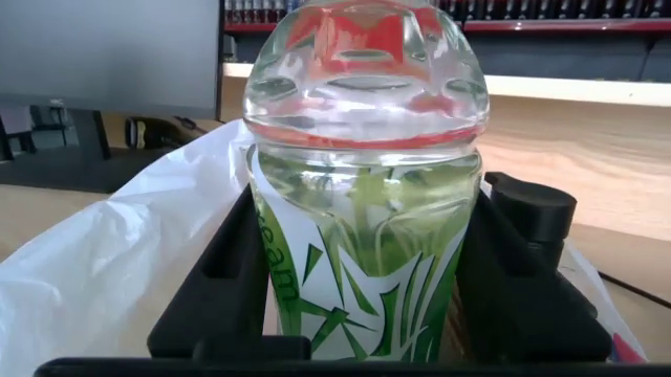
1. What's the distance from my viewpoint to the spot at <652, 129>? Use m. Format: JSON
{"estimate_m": 0.381}
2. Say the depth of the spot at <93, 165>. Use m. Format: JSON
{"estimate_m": 0.559}
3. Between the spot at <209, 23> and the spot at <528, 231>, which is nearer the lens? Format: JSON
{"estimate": "spot at <528, 231>"}
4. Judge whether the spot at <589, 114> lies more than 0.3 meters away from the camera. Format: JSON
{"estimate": true}
